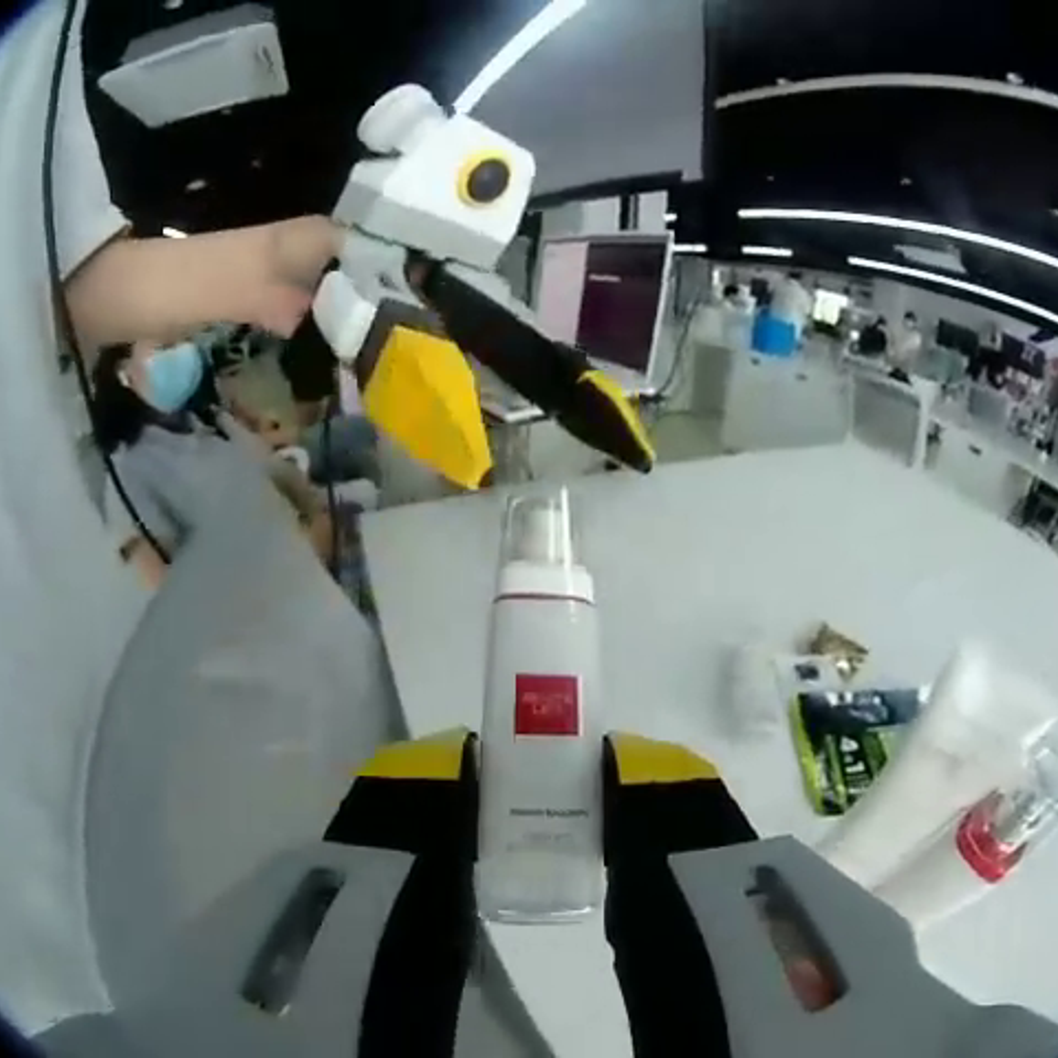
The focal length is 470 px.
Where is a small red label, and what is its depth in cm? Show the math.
Location: (538, 717)
Opposite edges: (516, 704), (578, 704)
Apparent size = 578 - 516 = 62 px
Real size: about 1.4 cm
Distance = focal length * real size / apparent size = 470 * 1.4 / 62 = 10.6 cm
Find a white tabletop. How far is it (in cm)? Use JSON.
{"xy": [816, 530], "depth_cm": 59.3}
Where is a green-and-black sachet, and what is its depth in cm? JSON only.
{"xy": [849, 739], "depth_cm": 28.1}
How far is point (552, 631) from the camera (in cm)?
11.6
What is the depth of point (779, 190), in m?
3.383
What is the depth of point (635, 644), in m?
0.392
